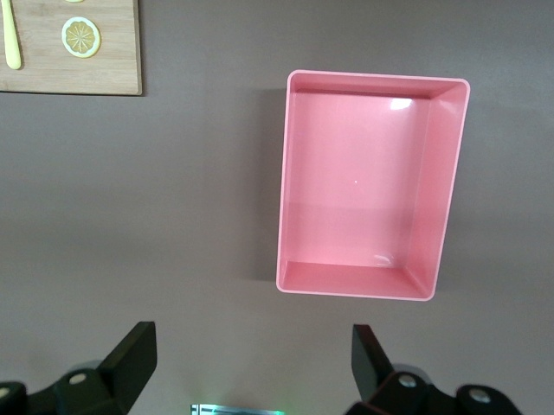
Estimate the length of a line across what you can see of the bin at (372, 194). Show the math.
Actual size ≈ 32.3 cm
Edges: (365, 296), (379, 75)
Size in the image = √((379 - 365)² + (296 - 75)²) = 221 px
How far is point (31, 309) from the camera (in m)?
0.649
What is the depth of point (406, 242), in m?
0.589
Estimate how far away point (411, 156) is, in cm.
55.6
